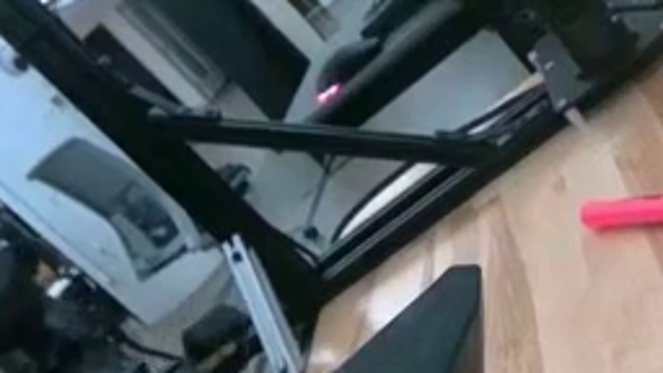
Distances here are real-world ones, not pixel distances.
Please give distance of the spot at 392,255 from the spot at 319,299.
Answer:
8.5 cm
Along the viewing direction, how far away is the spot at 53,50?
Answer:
74.8 cm
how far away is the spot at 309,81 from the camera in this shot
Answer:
136.5 cm
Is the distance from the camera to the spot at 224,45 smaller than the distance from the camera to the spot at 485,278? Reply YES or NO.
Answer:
NO
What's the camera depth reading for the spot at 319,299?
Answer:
82.1 cm
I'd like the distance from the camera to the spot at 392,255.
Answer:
79.0 cm
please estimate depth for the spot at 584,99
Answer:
68.7 cm
